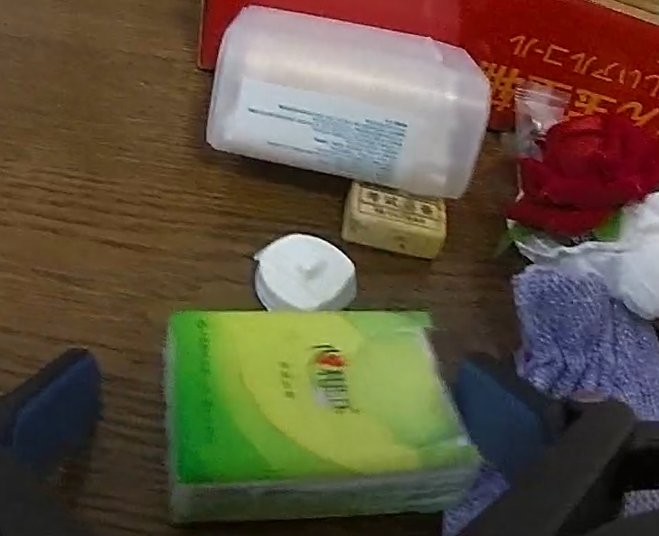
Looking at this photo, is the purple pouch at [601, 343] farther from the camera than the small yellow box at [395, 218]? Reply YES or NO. NO
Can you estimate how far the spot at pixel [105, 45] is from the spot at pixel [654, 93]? 23.5 cm
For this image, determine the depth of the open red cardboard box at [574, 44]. 24.3 cm
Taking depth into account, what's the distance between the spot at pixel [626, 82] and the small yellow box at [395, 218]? 12.6 cm
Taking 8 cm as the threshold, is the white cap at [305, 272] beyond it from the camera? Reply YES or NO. YES
